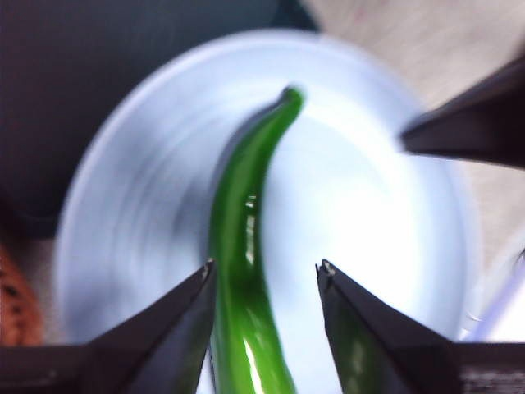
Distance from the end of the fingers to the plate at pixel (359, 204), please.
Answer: around 0.131m
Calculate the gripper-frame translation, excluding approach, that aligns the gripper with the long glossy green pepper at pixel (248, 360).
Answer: left: 0.011m, down: 0.082m
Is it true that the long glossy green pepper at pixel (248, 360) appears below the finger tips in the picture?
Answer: yes
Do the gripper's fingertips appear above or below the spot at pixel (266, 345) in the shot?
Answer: above
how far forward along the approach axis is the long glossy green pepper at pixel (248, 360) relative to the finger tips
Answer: around 0.044m
